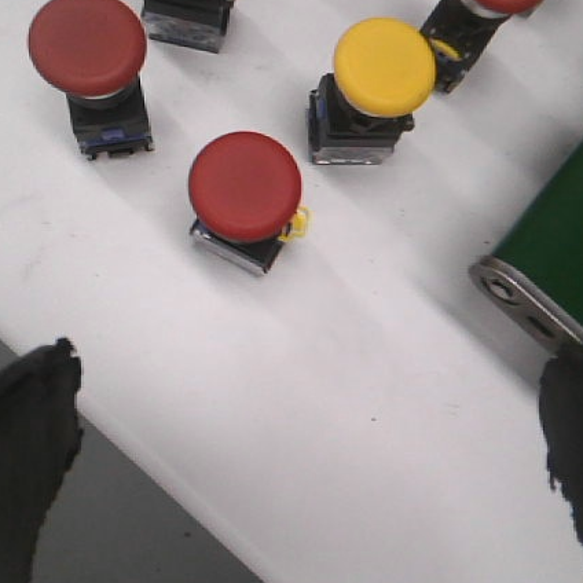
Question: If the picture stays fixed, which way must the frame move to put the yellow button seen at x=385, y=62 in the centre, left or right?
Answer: right

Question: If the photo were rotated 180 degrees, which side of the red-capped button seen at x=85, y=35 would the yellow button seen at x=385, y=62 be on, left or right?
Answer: left

